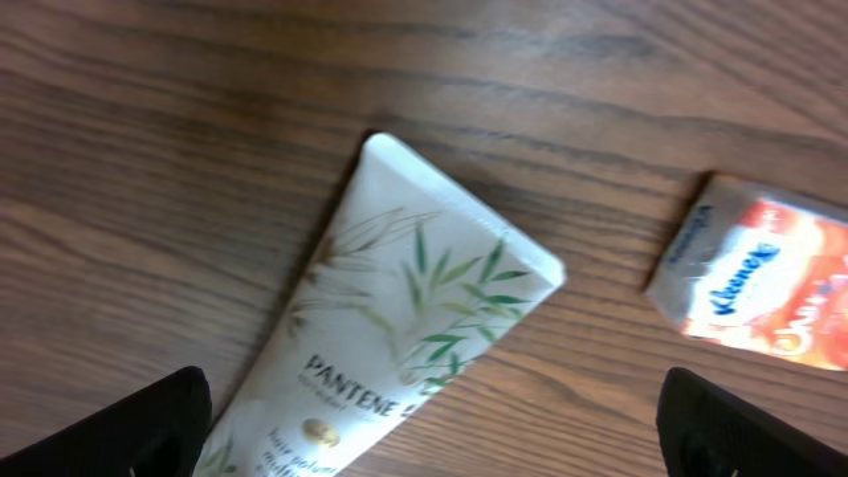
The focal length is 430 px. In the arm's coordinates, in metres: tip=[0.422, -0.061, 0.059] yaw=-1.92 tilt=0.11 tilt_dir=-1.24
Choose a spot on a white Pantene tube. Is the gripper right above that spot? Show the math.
White Pantene tube: pixel (428, 276)
Going straight down, the gripper lands at: (411, 300)
Offset right in the picture ≈ 0.005 m
Offset up in the picture ≈ 0.006 m
Picture right, in the arm's axes = (cos(yaw), sin(yaw)) = (cos(-1.92), sin(-1.92)) = (-0.342, -0.940)
Picture up, in the arm's axes = (-sin(yaw), cos(yaw)) = (0.940, -0.342)
Move = offset right * picture right + offset up * picture up = 0.005 * (-0.342, -0.940) + 0.006 * (0.940, -0.342) = (0.004, -0.007) m
New position = tip + move = (0.422, -0.061) + (0.004, -0.007) = (0.426, -0.068) m
Length of the move = sqrt(0.004^2 + (-0.007)^2) = 0.008 m
Lined up (within 0.02 m)? 0.008 < 0.02, so yes
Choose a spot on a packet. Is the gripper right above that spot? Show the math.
Packet: pixel (749, 284)
Going straight down, the gripper lands at: (411, 300)
Offset right in the picture ≈ 0.108 m
Offset up in the picture ≈ 0.004 m
Picture right, in the arm's axes = (cos(yaw), sin(yaw)) = (cos(-1.92), sin(-1.92)) = (-0.342, -0.940)
Picture up, in the arm's axes = (-sin(yaw), cos(yaw)) = (0.940, -0.342)
Move = offset right * picture right + offset up * picture up = 0.108 * (-0.342, -0.940) + 0.004 * (0.940, -0.342) = (-0.033, -0.103) m
New position = tip + move = (0.422, -0.061) + (-0.033, -0.103) = (0.389, -0.164) m
Length of the move = sqrt((-0.033)^2 + (-0.103)^2) = 0.108 m
Lined up (within 0.02 m)? 0.108 >= 0.02, so no
